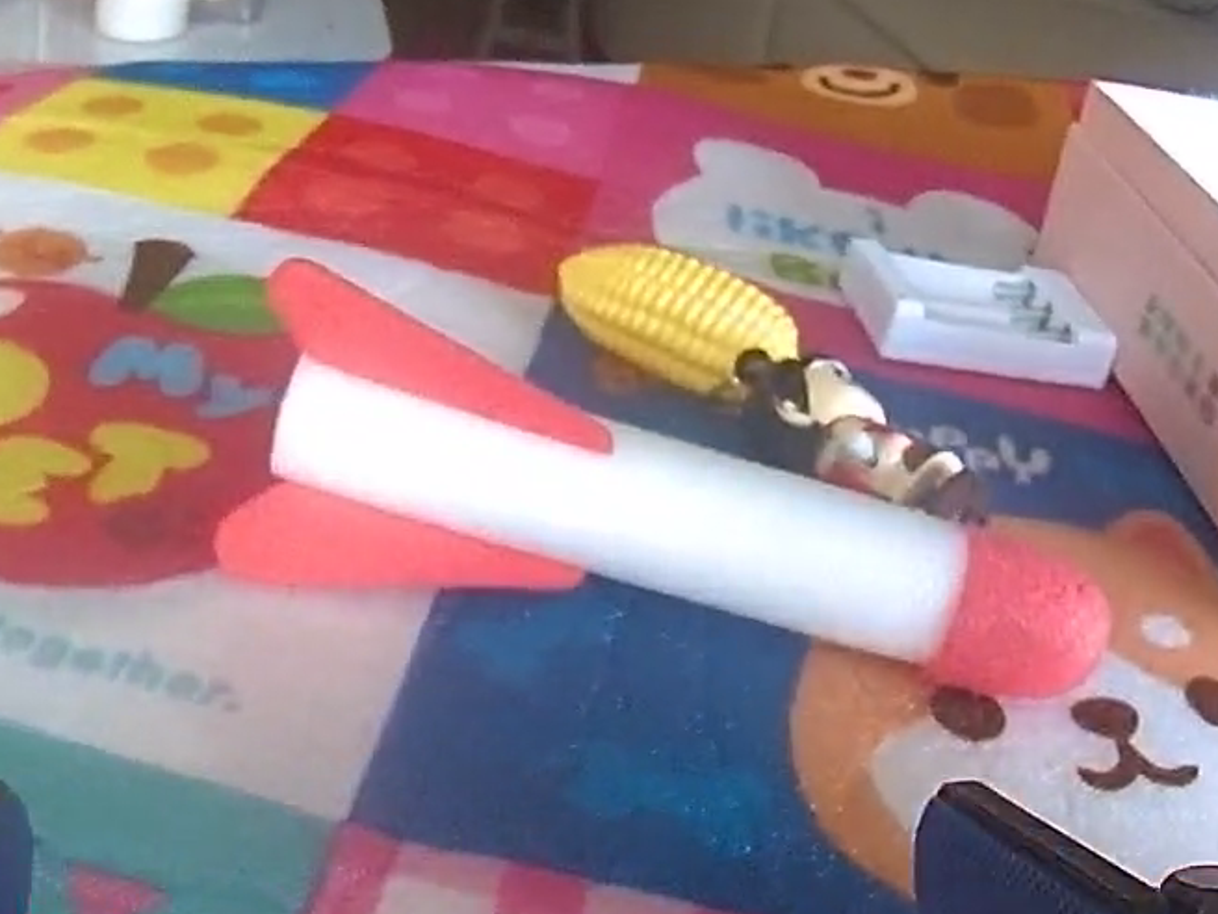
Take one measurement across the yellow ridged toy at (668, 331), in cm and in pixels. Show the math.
Real span ≈ 3.0 cm
Edges: (647, 374), (703, 263)
Apparent span = √((703 - 647)² + (374 - 263)²) = 124 px
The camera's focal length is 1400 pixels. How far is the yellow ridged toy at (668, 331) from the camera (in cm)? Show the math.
Distance = focal length × real span / apparent span = 1400 × 3.0 / 124 = 33.9 cm
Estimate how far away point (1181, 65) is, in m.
1.193
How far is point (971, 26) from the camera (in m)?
1.170
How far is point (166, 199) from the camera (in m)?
0.391
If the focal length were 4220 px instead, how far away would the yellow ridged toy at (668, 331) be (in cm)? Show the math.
Distance = focal length × real span / apparent span = 4220 × 3.0 / 124 = 102.1 cm
